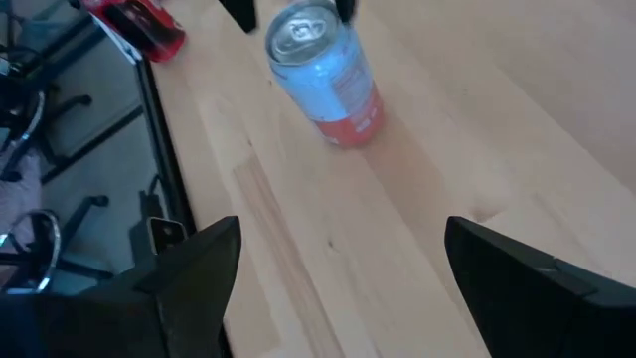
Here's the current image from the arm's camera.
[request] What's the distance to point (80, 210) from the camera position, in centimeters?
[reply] Close to 157.3 cm.
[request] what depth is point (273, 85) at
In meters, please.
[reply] Point (273, 85) sits about 0.370 m away.
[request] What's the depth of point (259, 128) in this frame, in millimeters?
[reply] Approximately 356 mm.
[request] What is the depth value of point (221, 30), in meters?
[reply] The camera is 0.436 m from point (221, 30).
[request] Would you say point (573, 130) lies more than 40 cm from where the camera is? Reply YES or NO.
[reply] NO
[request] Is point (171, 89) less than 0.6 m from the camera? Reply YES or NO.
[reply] YES
